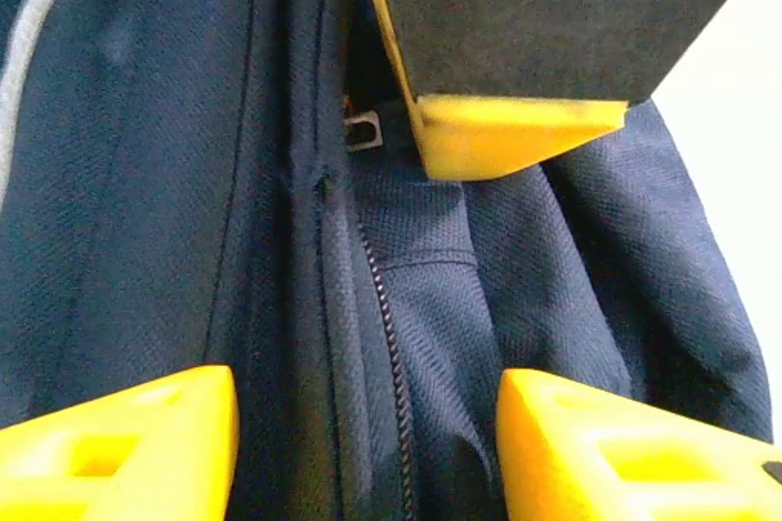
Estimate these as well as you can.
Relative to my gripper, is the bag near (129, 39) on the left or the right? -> My answer: left.
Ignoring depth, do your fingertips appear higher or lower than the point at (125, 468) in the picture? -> In the picture, the fingertips appear higher than the point at (125, 468).
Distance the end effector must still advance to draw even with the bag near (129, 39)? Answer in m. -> About 0.066 meters, forward only.
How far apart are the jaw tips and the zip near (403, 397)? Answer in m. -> approx 0.006 meters
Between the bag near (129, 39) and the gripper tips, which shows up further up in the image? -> The bag near (129, 39) is further up in the image.
